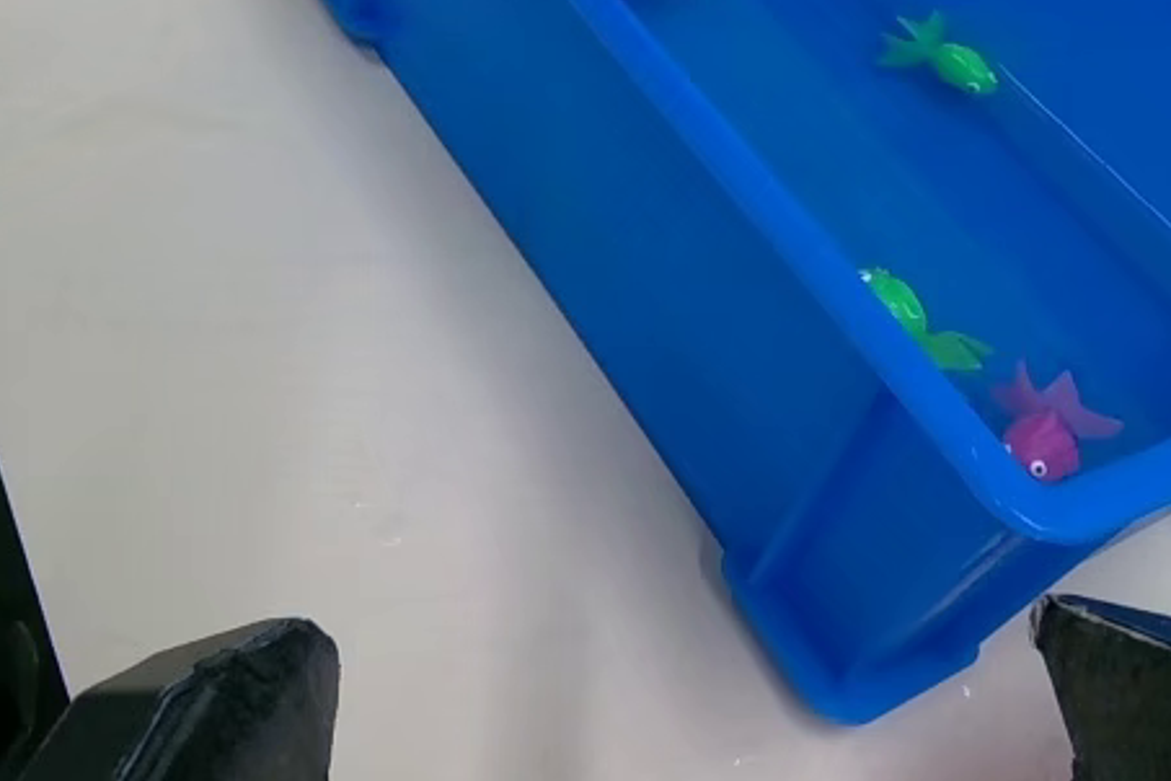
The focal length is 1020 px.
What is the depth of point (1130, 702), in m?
0.08
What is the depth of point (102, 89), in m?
0.28
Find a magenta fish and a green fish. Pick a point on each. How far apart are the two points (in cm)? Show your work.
Magenta fish: at (1053, 420), depth ≈ 27.4 cm
Green fish: at (960, 65), depth ≈ 34.4 cm
Offset across the image ≈ 13.0 cm
Depth offset = 34.4 - 27.4 = 7.0 cm
Distance = sqrt(offset across the image^2 + depth offset^2) = sqrt(13.0^2 + 7.0^2) = 14.8 cm
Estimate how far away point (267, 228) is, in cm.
27.0
